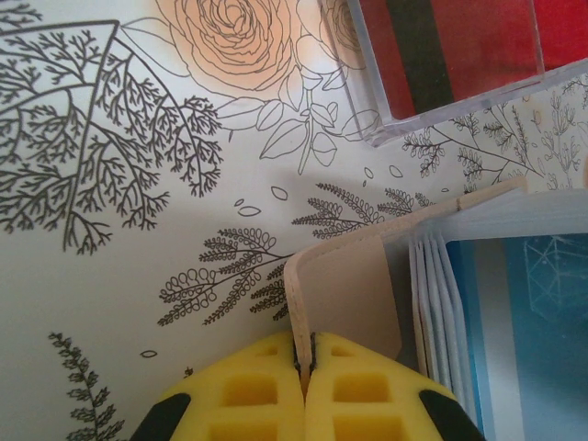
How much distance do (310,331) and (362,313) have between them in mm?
19

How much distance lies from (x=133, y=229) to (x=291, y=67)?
0.197ft

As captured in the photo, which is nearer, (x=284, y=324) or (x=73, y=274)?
(x=73, y=274)

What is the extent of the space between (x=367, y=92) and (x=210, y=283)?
75mm

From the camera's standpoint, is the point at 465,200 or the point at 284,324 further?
the point at 465,200

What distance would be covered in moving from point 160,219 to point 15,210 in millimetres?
25

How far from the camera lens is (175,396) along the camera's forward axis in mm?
62

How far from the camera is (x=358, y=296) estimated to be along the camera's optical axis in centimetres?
10.7

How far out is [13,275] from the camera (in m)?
0.064

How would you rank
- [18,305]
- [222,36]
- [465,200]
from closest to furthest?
[18,305]
[222,36]
[465,200]

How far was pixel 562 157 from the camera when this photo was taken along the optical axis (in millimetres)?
207

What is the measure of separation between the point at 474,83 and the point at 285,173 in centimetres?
5.8

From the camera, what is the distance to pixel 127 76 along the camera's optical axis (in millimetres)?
75

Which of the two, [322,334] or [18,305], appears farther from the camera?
[322,334]

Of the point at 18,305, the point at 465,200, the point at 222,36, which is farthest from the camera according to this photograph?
the point at 465,200

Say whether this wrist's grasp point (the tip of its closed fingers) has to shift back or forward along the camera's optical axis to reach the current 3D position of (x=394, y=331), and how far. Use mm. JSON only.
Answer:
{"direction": "forward", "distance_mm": 20}

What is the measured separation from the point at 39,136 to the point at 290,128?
0.058 metres

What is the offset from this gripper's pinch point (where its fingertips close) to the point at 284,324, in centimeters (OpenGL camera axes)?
(-0.5, 0.6, -0.3)

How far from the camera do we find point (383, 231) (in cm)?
11.7

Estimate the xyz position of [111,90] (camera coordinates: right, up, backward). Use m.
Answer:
(-0.038, 0.027, -0.073)

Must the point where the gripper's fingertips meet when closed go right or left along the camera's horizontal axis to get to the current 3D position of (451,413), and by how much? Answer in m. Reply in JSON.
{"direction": "right", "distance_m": 0.023}

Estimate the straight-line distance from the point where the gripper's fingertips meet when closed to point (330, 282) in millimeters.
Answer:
20

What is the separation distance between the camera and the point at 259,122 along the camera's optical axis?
9.3cm

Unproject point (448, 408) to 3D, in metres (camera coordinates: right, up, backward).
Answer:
(0.025, -0.031, -0.058)

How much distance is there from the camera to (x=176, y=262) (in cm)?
8.0

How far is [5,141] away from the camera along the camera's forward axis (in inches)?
2.50

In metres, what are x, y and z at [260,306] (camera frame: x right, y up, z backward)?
(-0.009, -0.022, -0.092)
